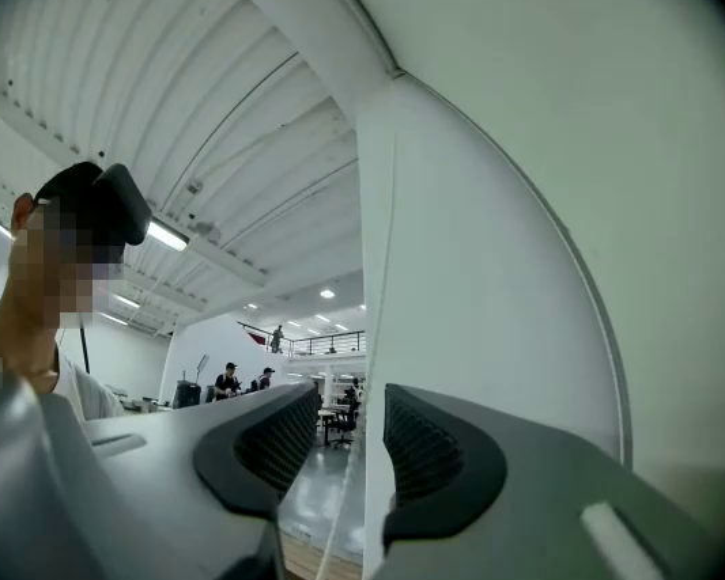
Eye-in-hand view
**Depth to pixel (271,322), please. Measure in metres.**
Approximately 3.74 m.

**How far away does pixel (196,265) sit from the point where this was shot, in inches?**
Approximately 77 in.

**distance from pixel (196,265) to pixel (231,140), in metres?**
Approximately 1.67 m.

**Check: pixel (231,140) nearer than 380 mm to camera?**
No.

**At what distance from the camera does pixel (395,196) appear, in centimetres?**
Approximately 26 cm.

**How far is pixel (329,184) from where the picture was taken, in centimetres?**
Approximately 127 cm.

